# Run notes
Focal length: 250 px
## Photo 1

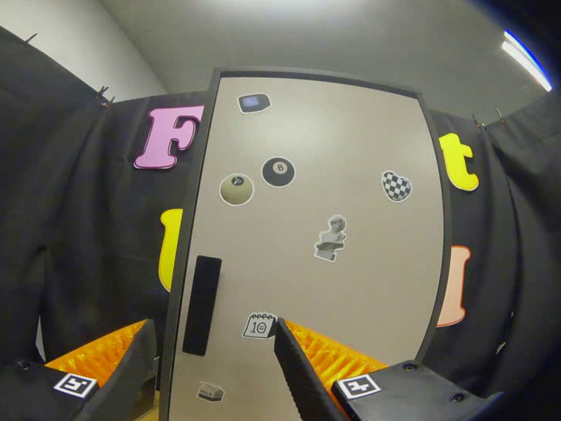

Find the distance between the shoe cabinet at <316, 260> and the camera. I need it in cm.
Somewhere near 30.5 centimeters.
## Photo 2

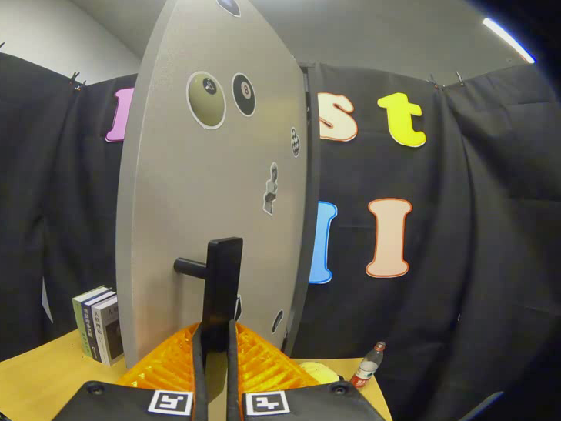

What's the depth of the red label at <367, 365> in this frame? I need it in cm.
Approximately 51.3 centimeters.
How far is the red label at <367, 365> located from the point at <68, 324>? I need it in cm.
110.3 centimeters or so.
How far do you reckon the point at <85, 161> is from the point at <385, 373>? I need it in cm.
It comes to 149.7 centimeters.
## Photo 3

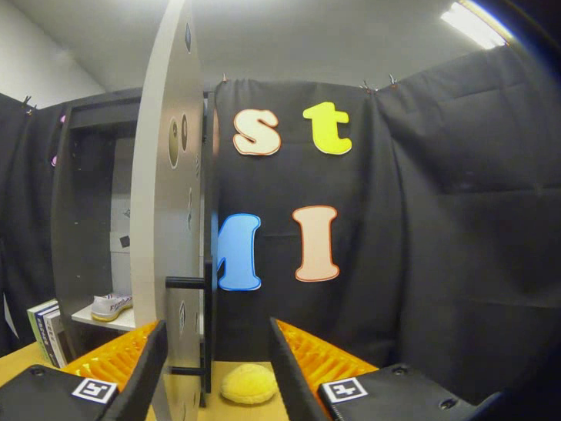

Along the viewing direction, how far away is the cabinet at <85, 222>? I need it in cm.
53.5 centimeters, roughly.
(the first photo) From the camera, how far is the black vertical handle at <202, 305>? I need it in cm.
Depth: 27.2 centimeters.
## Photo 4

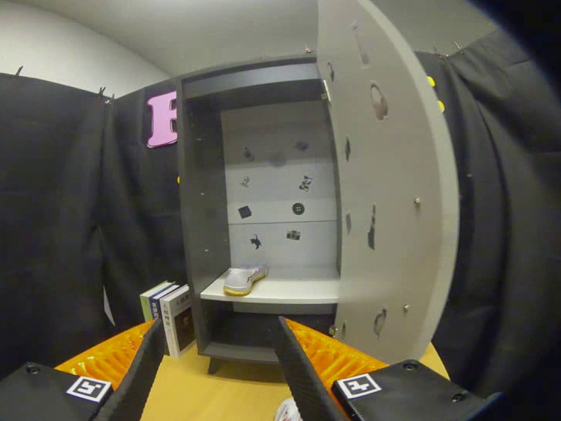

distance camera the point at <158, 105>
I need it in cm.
That's 96.9 centimeters.
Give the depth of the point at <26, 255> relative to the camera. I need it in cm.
About 59.3 centimeters from the camera.
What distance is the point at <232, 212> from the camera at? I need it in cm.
Roughly 83.4 centimeters.
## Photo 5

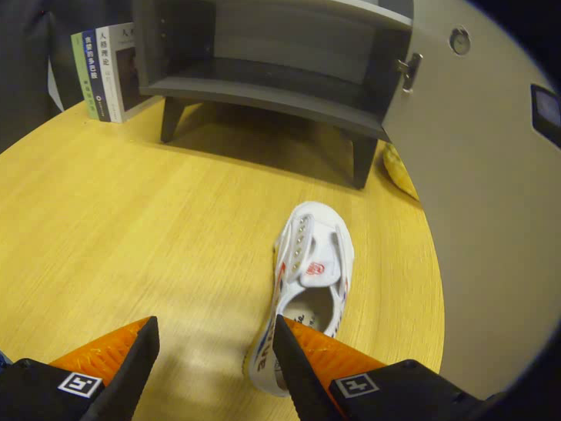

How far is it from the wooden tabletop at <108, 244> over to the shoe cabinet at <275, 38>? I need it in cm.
Straight line: 51.7 centimeters.
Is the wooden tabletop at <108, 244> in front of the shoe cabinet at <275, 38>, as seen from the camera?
yep
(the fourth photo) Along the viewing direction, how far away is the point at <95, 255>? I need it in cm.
Roughly 89.2 centimeters.
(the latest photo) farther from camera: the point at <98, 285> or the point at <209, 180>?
The point at <209, 180> sits farther back.
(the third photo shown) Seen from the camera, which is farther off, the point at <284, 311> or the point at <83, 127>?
The point at <284, 311> is more distant.
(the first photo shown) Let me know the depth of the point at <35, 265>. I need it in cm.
That's 64.2 centimeters.
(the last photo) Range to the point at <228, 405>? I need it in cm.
Close to 16.0 centimeters.
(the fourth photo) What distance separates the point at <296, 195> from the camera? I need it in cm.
Roughly 80.9 centimeters.
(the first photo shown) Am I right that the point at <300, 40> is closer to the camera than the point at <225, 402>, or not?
nope
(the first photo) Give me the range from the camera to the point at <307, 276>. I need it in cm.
The camera is 30.0 centimeters from the point at <307, 276>.
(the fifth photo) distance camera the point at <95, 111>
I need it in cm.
39.3 centimeters, roughly.
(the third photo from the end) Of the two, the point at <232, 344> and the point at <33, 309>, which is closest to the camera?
Going with the point at <33, 309>.
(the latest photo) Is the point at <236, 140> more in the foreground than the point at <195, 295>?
nope
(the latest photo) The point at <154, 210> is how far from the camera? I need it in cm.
It's 29.2 centimeters away.
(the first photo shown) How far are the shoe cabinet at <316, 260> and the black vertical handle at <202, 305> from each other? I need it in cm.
It's about 15.3 centimeters.
